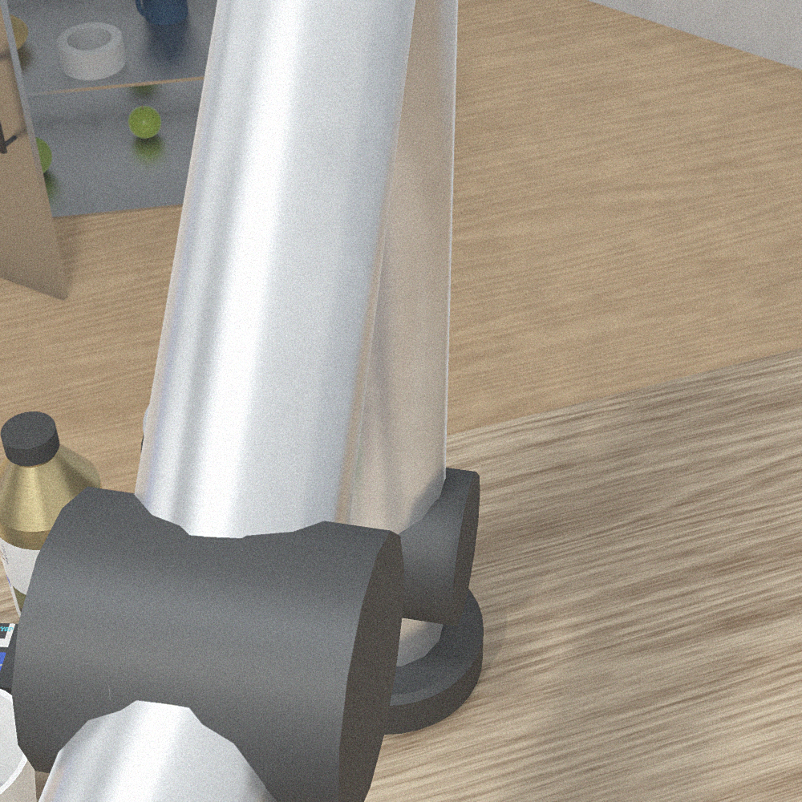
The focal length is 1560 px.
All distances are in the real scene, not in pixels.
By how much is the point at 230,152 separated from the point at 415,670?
466mm

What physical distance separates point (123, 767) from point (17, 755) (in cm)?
44.5

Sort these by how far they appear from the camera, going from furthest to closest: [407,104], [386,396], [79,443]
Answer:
[79,443] > [386,396] > [407,104]

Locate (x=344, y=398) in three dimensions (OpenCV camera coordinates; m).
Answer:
(-0.017, -0.001, 0.460)

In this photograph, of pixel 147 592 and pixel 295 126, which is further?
pixel 295 126

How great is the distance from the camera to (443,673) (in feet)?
2.860

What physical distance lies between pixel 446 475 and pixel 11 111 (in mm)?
1756

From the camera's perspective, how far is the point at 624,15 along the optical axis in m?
3.315

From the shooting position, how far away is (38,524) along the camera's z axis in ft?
2.816

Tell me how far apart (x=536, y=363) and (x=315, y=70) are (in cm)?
204.2

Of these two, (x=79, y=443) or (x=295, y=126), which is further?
(x=79, y=443)

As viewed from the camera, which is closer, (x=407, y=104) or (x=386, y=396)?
(x=407, y=104)

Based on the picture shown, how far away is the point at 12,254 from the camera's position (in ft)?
8.620

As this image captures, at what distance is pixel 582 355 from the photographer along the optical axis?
2514 millimetres

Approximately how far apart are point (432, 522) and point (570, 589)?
18.5cm

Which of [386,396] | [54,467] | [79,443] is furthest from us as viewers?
[79,443]

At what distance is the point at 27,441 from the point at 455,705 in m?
0.282

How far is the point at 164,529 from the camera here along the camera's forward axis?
43.6cm

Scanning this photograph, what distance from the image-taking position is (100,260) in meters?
2.723

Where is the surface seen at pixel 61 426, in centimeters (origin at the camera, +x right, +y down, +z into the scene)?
(-52.7, 3.9, 241.5)

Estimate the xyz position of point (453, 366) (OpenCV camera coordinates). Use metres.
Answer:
(0.084, -0.056, 2.501)

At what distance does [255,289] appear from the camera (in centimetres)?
45.4

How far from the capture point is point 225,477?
0.438 metres
